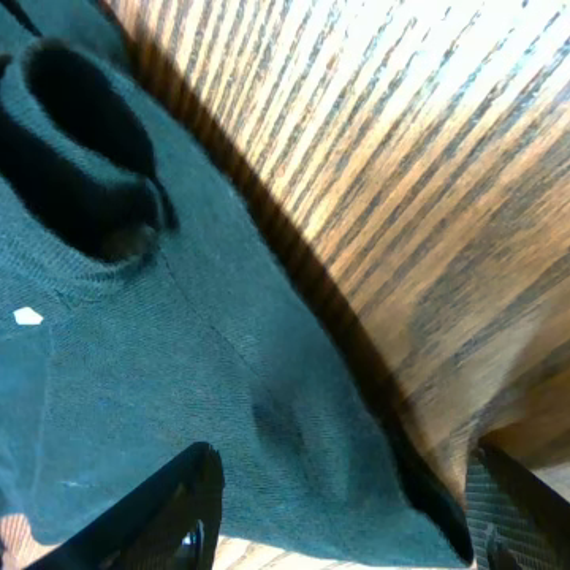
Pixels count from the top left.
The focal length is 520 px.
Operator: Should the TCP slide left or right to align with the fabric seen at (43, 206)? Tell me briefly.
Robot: Should be left.
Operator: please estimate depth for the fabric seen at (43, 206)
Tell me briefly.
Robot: The camera is 88 mm from the fabric seen at (43, 206).
